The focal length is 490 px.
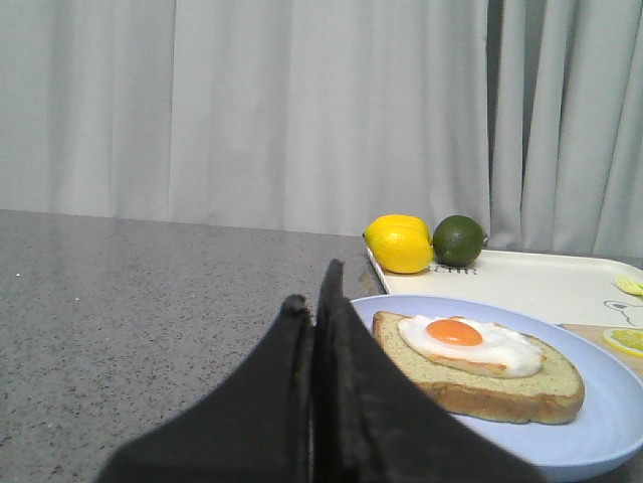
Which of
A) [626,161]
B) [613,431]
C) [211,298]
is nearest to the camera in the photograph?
[613,431]

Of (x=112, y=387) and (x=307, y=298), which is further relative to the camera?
(x=307, y=298)

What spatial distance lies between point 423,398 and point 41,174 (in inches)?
33.19

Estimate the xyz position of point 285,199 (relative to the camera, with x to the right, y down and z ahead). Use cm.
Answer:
(-5.9, -3.1, 79.4)

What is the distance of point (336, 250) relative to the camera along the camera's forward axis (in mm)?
716

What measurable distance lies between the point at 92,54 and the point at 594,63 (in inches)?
29.71

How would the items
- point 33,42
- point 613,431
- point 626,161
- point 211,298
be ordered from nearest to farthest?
point 613,431 → point 211,298 → point 33,42 → point 626,161

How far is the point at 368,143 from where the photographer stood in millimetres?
780

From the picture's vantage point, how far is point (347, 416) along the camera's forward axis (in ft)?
0.239

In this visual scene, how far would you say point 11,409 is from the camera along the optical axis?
0.297 meters

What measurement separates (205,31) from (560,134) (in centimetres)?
57.7

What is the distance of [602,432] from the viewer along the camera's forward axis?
307mm

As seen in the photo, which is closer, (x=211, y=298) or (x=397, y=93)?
(x=211, y=298)

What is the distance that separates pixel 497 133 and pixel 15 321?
0.683 meters

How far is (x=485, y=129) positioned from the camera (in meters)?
0.767

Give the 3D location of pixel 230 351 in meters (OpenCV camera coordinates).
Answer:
(-0.072, 0.104, 0.390)

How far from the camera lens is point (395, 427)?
66mm

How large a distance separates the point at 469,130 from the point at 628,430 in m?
0.548

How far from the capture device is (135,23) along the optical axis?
728mm

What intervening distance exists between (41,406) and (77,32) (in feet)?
1.986

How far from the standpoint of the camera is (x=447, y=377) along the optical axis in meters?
0.323

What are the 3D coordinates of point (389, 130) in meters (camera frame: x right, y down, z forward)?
(0.106, -0.140, 0.777)

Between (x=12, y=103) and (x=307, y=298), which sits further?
(x=12, y=103)
